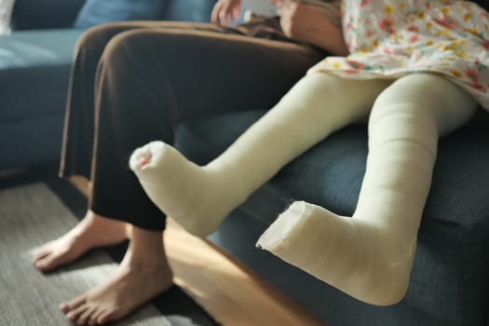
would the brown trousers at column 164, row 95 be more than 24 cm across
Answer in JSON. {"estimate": true}
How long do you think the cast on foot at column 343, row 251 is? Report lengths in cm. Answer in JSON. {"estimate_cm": 21}
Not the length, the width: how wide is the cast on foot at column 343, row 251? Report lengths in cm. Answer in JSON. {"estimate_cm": 10}
